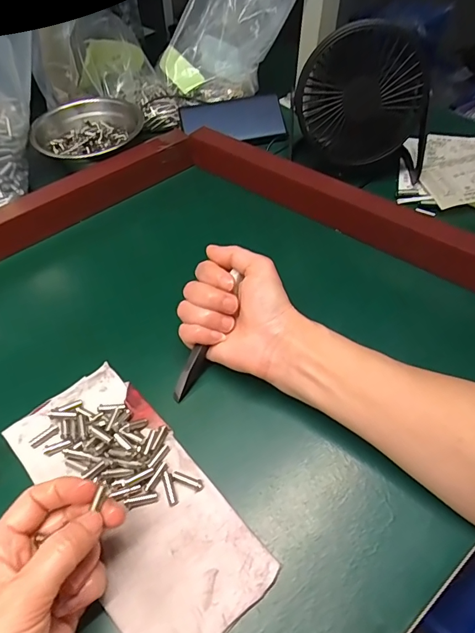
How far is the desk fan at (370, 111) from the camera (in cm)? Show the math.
Opposite edges: (364, 18), (363, 165)
Physical size ≈ 15.1 cm
Size in the image = √((364 − 363)² + (165 − 18)²) = 147 px
Focal length ≈ 420 px
Depth = focal length × physical size ÷ size in the image = 420 × 15.1 ÷ 147 = 43.1 cm
